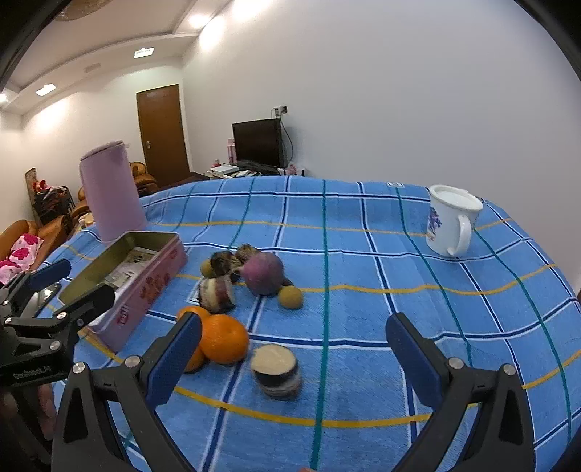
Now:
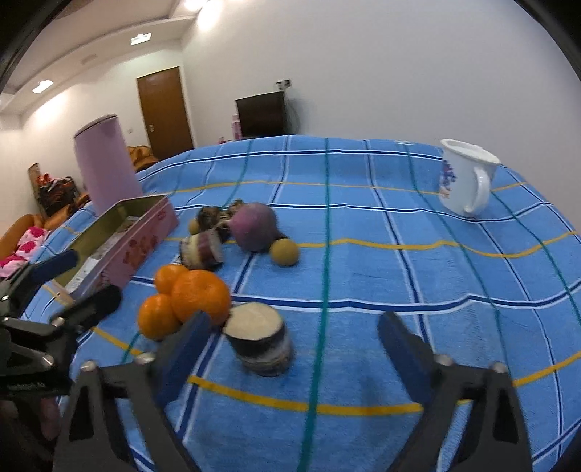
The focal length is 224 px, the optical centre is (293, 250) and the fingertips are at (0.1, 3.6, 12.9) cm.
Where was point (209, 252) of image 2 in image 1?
[226, 297]
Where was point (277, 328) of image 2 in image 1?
[293, 365]
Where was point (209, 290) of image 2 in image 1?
[233, 333]
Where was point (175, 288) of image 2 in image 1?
[203, 332]
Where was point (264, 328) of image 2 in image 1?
[284, 365]
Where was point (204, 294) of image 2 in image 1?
[229, 337]
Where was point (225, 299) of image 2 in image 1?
[245, 339]
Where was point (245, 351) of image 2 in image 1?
[268, 382]
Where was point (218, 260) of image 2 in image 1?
[233, 303]
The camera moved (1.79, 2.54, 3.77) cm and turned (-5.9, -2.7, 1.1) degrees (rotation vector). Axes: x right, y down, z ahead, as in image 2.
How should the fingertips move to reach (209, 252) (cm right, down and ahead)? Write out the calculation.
Same point in image 1: (226, 297)
Lens distortion: small
Without the rotation = (226, 297) rotated by (5.9, 2.7, -1.1) degrees = (239, 274)
Disparity in x = 239 - 209 = 30 px
Pixels from centre = 239 - 293 = -54 px
Depth = (focal length · move right - pixels from centre · move ahead) / disparity = (224 · 1.79 - (-54) · 3.77) / 30 = (400.96 - (-203.58)) / 30 = 604.54 / 30 = 20.2 cm
Right of the camera ≈ -8.0 cm
Down from the camera ≈ 0.3 cm
From the fingertips = (right, down, depth) - fingertips = (-8.0, 0.3, 20.2) - (0.1, 3.6, 12.9) = (-8.1, -3.3, 7.3) cm
Would closing now pinch that exact spot? no
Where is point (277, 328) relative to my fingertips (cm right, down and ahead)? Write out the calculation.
Same point in image 1: (293, 365)
Lens distortion: small
Without the rotation = (293, 365) rotated by (5.9, 2.7, -1.1) degrees = (305, 337)
Disparity in x = 305 - 277 = 28 px
Pixels from centre = 305 - 293 = 12 px
Depth = (focal length · move right - pixels from centre · move ahead) / disparity = (224 · 1.79 - 12 · 3.77) / 28 = (400.96 - 45.24) / 28 = 355.72 / 28 = 12.7 cm
Right of the camera ≈ -0.9 cm
Down from the camera ≈ 4.7 cm
From the fingertips = (right, down, depth) - fingertips = (-0.9, 4.7, 12.7) - (0.1, 3.6, 12.9) = (-1.0, 1.1, -0.2) cm
Would closing now pinch that exact spot? yes
